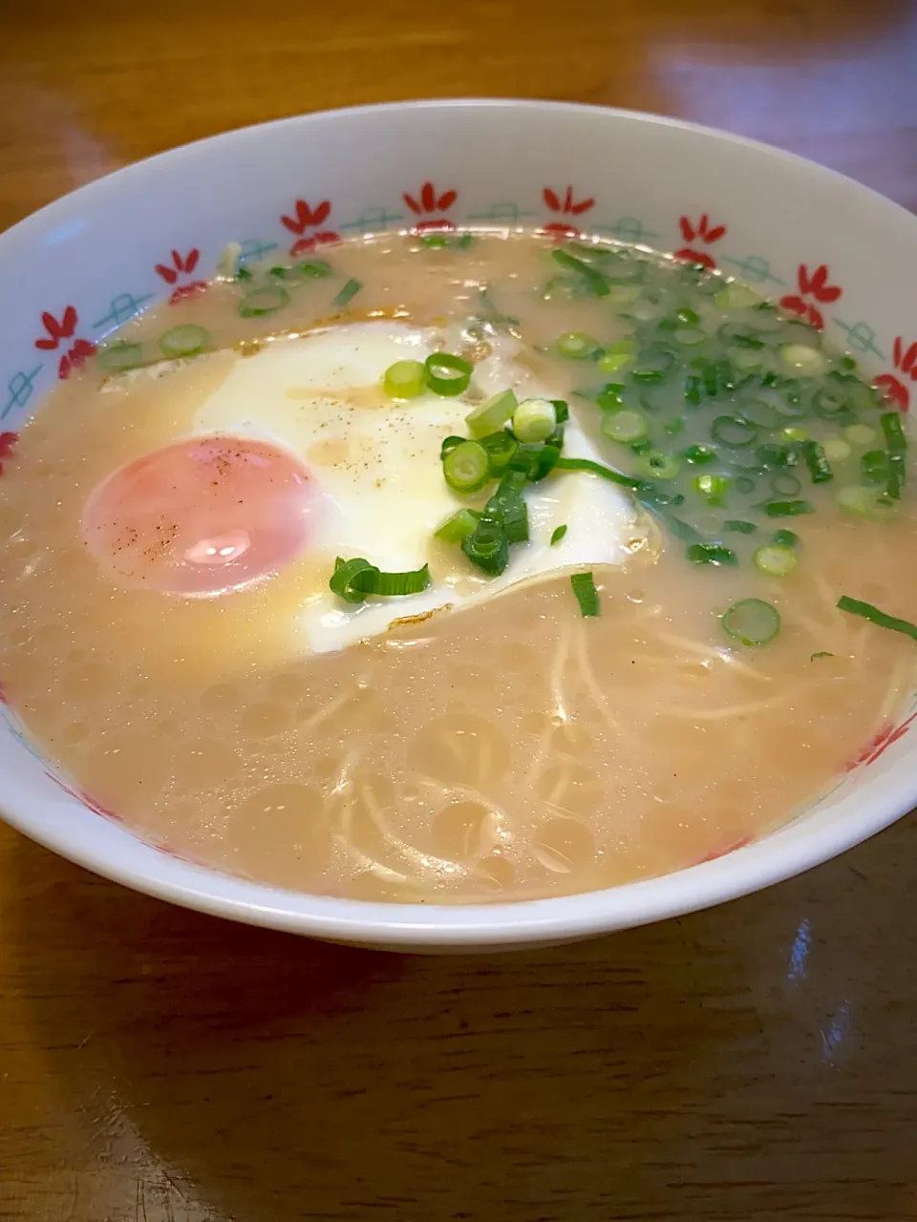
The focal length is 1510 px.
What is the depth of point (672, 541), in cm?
27.1
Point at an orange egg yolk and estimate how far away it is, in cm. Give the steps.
Location: (202, 515)
Opposite edges: (84, 537), (314, 495)
Size in the image = sqrt((314 - 84)^2 + (537 - 495)^2) = 234 px
Physical size ≈ 4.2 cm
Depth = focal length * physical size / size in the image = 1510 * 4.2 / 234 = 27.1 cm
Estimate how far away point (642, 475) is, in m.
0.280
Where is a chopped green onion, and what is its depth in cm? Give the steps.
Location: (374, 580)
Opposite edges: (331, 579), (429, 581)
Size in the image = sqrt((429 - 331)^2 + (581 - 579)^2) = 98 px
Physical size ≈ 1.7 cm
Depth = focal length * physical size / size in the image = 1510 * 1.7 / 98 = 26.2 cm
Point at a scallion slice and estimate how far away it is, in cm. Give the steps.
Location: (598, 471)
Opposite edges: (558, 459), (642, 484)
Size in the image = sqrt((642 - 558)^2 + (484 - 459)^2) = 88 px
Physical size ≈ 1.6 cm
Depth = focal length * physical size / size in the image = 1510 * 1.6 / 88 = 27.5 cm
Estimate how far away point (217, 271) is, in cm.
31.9
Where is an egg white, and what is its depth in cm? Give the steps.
Location: (402, 474)
Opposite edges: (223, 383), (619, 562)
Size in the image = sqrt((619 - 223)^2 + (562 - 383)^2) = 435 px
Physical size ≈ 8.1 cm
Depth = focal length * physical size / size in the image = 1510 * 8.1 / 435 = 28.1 cm
